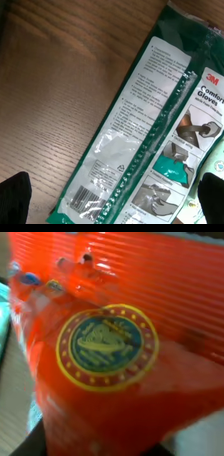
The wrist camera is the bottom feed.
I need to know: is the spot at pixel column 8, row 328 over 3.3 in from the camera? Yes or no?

Yes

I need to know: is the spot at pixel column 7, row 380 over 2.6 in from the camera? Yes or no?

Yes

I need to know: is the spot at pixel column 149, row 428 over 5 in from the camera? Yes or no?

No

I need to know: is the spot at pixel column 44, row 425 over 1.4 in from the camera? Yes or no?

Yes

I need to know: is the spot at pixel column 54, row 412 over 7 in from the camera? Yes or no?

No

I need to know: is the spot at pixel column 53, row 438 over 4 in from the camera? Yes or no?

No

